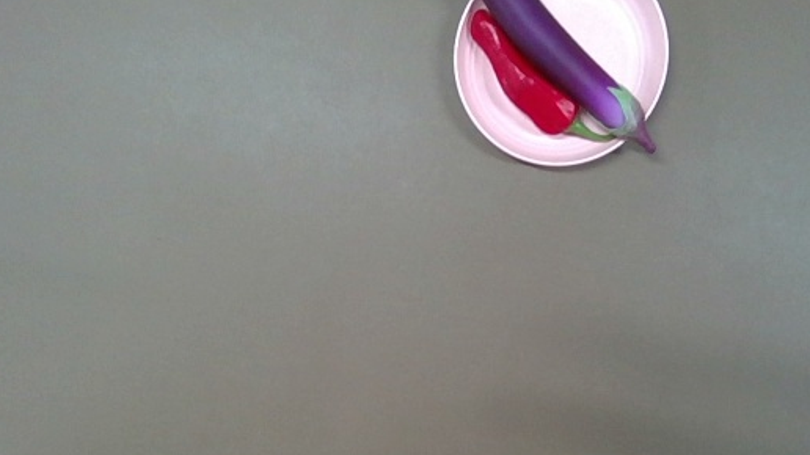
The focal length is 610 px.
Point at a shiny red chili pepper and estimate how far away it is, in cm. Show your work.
Pixel: (553, 112)
Edge pixels: (470, 26), (579, 135)
Apparent size = √((579 − 470)² + (135 − 26)²) = 154 px
True size ≈ 14.5 cm
Depth = focal length × true size ÷ apparent size = 610 × 14.5 ÷ 154 = 57.4 cm
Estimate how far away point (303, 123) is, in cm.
61.0
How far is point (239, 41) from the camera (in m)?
0.601
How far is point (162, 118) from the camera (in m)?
0.616
